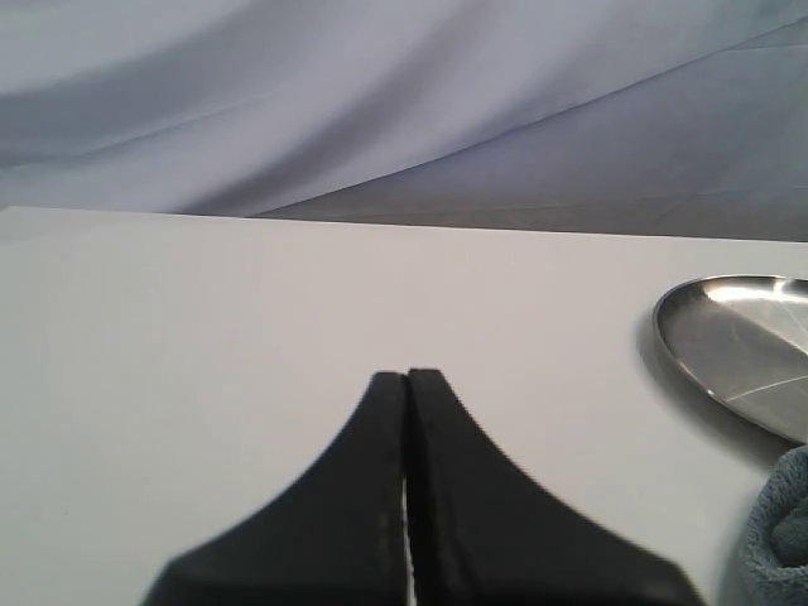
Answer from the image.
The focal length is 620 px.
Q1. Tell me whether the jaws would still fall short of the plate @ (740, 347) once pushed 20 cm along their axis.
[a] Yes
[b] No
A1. a

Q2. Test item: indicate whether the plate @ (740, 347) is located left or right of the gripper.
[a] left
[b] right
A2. b

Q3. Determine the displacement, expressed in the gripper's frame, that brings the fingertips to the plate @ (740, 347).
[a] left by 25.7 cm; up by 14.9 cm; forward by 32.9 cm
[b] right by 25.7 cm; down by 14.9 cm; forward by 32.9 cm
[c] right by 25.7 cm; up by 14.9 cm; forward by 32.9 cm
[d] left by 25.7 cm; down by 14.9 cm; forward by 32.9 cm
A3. b

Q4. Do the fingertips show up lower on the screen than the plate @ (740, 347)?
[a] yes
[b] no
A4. a

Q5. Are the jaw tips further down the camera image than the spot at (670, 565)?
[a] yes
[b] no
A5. b

